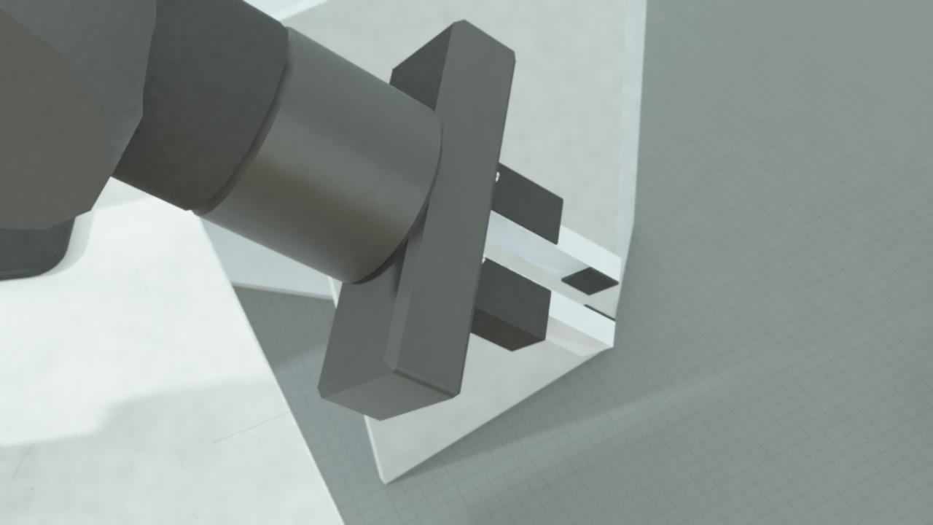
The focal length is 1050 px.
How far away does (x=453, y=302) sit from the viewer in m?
0.346

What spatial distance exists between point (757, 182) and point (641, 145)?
0.234 meters

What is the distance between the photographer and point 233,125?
1.015 ft

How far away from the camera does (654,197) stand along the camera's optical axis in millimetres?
1938

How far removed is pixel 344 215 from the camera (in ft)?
1.092

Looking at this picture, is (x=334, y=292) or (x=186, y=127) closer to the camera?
(x=186, y=127)

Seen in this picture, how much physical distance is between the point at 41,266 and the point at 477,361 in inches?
31.34

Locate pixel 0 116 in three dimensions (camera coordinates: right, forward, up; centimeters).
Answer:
(-12.2, 27.5, 3.8)

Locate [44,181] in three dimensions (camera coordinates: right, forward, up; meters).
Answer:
(-0.117, 0.291, 0.023)

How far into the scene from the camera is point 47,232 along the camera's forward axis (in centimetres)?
82.7

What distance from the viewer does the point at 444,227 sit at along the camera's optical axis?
353 mm

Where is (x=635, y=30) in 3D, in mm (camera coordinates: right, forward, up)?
(234, 1448, 320)

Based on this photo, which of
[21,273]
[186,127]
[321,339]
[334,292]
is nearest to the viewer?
[186,127]

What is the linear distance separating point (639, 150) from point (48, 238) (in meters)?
1.390

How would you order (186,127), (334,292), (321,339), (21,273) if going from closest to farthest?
1. (186,127)
2. (21,273)
3. (334,292)
4. (321,339)

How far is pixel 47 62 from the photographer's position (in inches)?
10.18

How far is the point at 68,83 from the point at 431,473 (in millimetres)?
1364

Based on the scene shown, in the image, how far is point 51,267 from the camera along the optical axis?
809mm

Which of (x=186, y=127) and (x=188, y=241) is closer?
(x=186, y=127)

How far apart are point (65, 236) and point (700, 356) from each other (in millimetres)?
1119

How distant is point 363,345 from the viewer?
342 mm

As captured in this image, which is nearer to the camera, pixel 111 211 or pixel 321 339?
pixel 111 211

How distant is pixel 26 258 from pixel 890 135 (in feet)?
5.497
